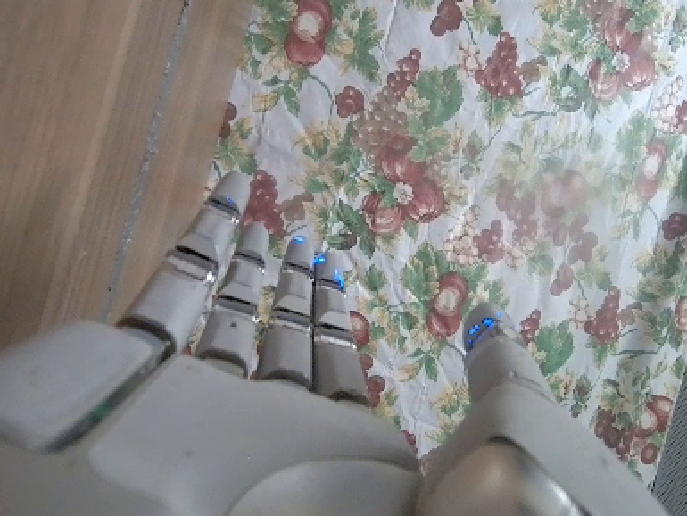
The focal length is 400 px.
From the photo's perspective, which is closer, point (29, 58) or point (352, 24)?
point (29, 58)

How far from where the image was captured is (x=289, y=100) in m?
0.57

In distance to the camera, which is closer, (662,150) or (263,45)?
(263,45)

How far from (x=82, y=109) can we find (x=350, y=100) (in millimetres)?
446

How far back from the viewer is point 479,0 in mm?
628

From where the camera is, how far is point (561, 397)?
0.66 meters

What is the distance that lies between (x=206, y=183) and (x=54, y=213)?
35.9 cm

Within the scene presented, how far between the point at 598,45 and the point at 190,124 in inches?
25.66

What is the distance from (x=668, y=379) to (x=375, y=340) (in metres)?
0.55

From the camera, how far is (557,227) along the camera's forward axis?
65.5 centimetres

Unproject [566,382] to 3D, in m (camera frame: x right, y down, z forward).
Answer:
(0.377, 0.196, 0.663)

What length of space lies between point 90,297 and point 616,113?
77.9cm

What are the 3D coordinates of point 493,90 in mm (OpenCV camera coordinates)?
(230, -236, 631)

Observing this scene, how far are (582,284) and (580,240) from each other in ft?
0.23

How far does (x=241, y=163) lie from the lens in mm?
562

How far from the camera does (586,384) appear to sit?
2.205 ft

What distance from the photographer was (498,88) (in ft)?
2.08

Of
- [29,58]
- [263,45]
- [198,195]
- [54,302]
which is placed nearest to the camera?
[29,58]

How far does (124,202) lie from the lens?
10.49 inches

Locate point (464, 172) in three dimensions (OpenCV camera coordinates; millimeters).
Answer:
(186, -120, 623)

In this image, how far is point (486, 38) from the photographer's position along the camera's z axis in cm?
62.9

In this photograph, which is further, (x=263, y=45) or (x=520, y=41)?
(x=520, y=41)

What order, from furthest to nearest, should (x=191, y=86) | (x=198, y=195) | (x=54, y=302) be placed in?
(x=198, y=195) > (x=191, y=86) > (x=54, y=302)
